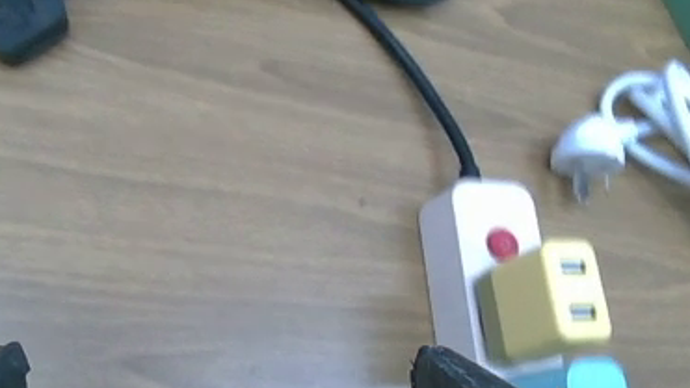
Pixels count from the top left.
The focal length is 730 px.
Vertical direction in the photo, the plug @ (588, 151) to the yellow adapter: down.
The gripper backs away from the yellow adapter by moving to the left.
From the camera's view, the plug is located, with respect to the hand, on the right.
